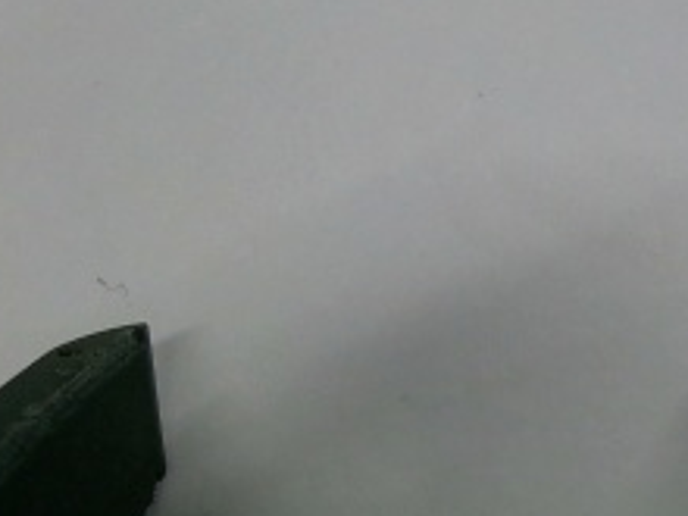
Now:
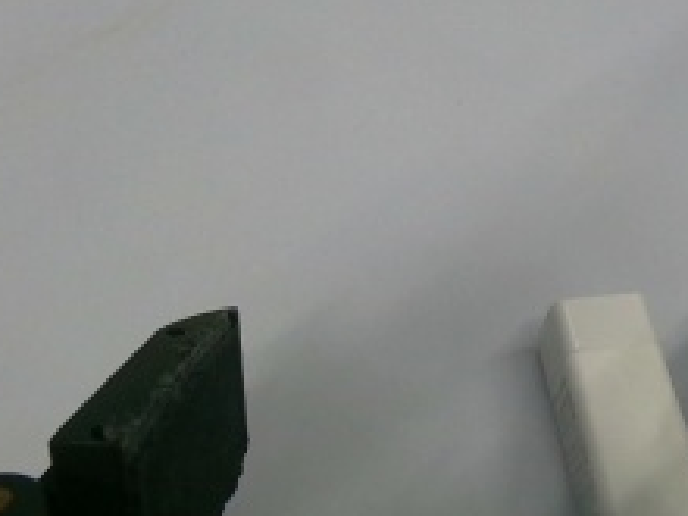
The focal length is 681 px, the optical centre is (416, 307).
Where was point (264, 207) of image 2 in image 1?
out of view
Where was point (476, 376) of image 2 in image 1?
out of view
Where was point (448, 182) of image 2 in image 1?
out of view
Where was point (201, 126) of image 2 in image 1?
out of view
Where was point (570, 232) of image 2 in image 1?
out of view
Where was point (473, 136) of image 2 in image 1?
out of view
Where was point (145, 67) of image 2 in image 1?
out of view
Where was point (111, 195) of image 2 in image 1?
out of view
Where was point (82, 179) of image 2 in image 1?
out of view
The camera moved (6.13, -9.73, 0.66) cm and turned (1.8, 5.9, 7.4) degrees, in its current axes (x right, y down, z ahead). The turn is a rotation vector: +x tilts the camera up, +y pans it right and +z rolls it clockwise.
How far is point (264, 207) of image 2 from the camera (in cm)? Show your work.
In image 1: out of view, so can't triangulate
Estimated depth ≈ 17.3 cm
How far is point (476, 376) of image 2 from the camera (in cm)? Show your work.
In image 1: out of view, so can't triangulate
Estimated depth ≈ 15.1 cm
